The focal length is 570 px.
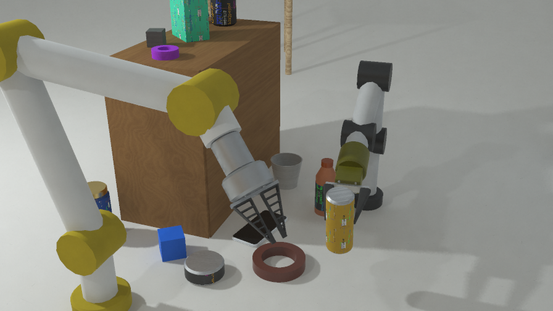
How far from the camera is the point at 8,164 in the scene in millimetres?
1685

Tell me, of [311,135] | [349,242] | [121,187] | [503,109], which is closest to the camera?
[349,242]

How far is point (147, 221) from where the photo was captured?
1.375 meters

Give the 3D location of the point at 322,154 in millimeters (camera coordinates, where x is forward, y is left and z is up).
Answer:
(1751, -142, 3)

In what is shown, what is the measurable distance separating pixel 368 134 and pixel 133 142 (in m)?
0.535

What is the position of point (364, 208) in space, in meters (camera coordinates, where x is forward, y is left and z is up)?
(1.441, -0.224, -0.136)

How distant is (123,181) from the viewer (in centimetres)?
134.8

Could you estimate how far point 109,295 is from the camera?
107.6cm

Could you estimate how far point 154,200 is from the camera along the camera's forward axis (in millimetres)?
1340

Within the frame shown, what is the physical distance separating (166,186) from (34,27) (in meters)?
0.486

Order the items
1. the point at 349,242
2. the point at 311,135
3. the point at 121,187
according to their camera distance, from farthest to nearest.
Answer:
the point at 311,135 > the point at 121,187 > the point at 349,242

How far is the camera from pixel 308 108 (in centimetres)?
211.4

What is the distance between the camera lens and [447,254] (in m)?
1.274

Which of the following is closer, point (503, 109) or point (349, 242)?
point (349, 242)

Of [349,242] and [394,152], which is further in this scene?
[394,152]

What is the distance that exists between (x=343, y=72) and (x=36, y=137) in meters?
1.764

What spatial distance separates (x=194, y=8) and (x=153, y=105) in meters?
0.508

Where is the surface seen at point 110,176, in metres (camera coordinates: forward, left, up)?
(1.614, 0.475, -0.061)

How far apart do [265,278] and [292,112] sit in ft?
3.236

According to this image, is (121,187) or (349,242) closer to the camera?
(349,242)

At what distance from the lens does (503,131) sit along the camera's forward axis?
75.52 inches

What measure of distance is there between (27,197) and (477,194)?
1206 mm

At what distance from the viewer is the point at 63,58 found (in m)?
0.903
